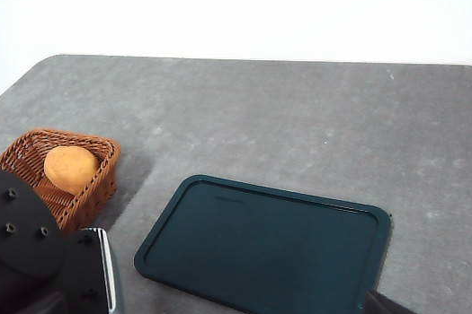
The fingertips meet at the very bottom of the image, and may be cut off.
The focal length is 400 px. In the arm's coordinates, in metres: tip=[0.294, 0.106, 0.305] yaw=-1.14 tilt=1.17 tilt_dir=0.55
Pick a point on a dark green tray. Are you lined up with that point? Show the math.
Dark green tray: at (265, 254)
Spot straight below the gripper: below the image
Error right in the image ≈ -0.014 m
Error up in the image ≈ 0.219 m
Image right, in the arm's axes = (cos(yaw), sin(yaw)) = (cos(-1.14), sin(-1.14)) = (0.418, -0.909)
Image up, in the arm's axes = (-sin(yaw), cos(yaw)) = (0.909, 0.418)
Move = error right × image right + error up × image up = -0.014 × (0.418, -0.909) + 0.219 × (0.909, 0.418) = (0.193, 0.104) m
Goal = tip + move = (0.294, 0.106) + (0.193, 0.104) = (0.487, 0.210) m
Distance to move = √(0.193² + 0.104²) = 0.219 m
Lined up (within 0.02 m)? 0.219 ≥ 0.02, so no
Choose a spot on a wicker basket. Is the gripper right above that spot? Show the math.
Wicker basket: at (91, 182)
Spot straight below the gripper: below the image
Error right in the image ≈ -0.217 m
Error up in the image ≈ 0.323 m
Image right, in the arm's axes = (cos(yaw), sin(yaw)) = (cos(-1.14), sin(-1.14)) = (0.418, -0.909)
Image up, in the arm's axes = (-sin(yaw), cos(yaw)) = (0.909, 0.418)
Move = error right × image right + error up × image up = -0.217 × (0.418, -0.909) + 0.323 × (0.909, 0.418) = (0.203, 0.332) m
Goal = tip + move = (0.294, 0.106) + (0.203, 0.332) = (0.497, 0.438) m
Distance to move = √(0.203² + 0.332²) = 0.389 m
Lined up (within 0.02 m)? 0.389 ≥ 0.02, so no
